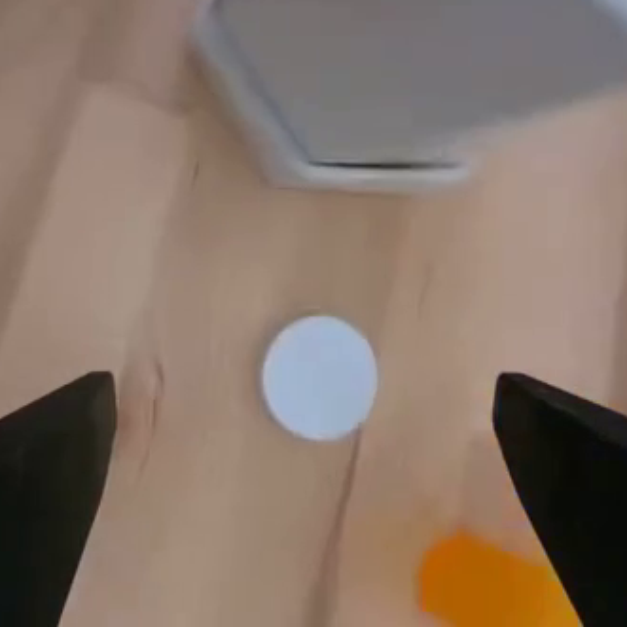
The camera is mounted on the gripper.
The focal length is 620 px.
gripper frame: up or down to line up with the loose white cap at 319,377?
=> down
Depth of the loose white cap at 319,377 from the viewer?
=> 0.229 m
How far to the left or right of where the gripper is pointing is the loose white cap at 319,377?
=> right: 0.013 m
